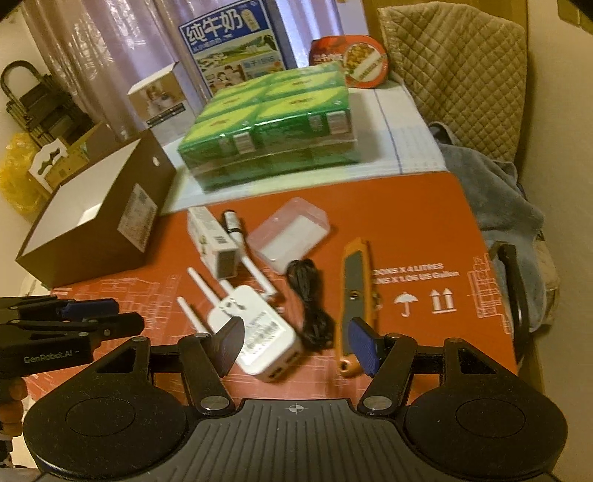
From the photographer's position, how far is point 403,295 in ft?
0.85

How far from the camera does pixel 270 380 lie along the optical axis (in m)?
0.24

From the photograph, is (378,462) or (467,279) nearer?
(378,462)

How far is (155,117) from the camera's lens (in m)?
0.58

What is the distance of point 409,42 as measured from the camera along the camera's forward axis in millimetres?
473

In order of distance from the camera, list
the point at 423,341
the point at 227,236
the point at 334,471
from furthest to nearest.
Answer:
the point at 227,236, the point at 423,341, the point at 334,471

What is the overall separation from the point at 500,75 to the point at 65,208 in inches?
46.89

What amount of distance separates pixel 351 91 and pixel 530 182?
2.166 feet

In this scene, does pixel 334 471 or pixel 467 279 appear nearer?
pixel 334 471

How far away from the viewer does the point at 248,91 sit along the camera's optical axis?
444mm

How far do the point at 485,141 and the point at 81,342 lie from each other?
3.057 feet

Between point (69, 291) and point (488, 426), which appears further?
point (69, 291)

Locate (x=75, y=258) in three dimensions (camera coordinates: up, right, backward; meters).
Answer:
(-0.003, -0.380, -0.364)

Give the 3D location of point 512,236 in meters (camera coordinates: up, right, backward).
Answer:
(0.049, 0.532, -0.534)

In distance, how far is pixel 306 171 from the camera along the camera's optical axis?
406mm

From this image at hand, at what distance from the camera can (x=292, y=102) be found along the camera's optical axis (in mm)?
360

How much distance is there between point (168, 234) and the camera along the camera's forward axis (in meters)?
0.42

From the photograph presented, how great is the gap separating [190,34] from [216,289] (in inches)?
23.99

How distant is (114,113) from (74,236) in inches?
70.32

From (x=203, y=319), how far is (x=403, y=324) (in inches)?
8.62

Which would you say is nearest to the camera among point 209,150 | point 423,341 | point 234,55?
point 423,341

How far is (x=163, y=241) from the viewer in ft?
1.36

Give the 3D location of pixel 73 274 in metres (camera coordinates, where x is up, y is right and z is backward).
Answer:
(-0.036, -0.429, -0.405)
